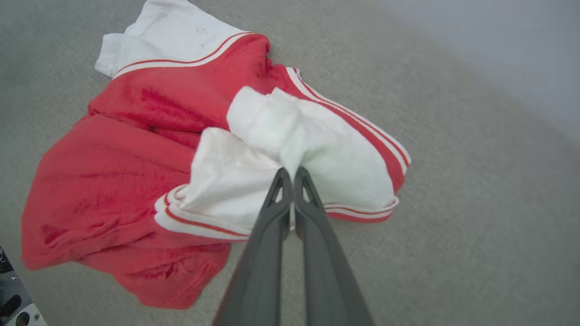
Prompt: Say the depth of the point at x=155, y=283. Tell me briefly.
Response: From the viewpoint of this photo, the point at x=155, y=283 is 6.5 inches away.

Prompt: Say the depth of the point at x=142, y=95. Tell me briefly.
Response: From the viewpoint of this photo, the point at x=142, y=95 is 6.9 inches away.

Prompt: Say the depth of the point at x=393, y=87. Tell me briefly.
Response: From the viewpoint of this photo, the point at x=393, y=87 is 9.4 inches away.

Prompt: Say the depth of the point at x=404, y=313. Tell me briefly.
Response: From the viewpoint of this photo, the point at x=404, y=313 is 6.9 inches away.

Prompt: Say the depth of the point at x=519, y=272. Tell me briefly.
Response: From the viewpoint of this photo, the point at x=519, y=272 is 7.6 inches away.

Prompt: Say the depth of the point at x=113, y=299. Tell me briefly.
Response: From the viewpoint of this photo, the point at x=113, y=299 is 6.8 inches away.

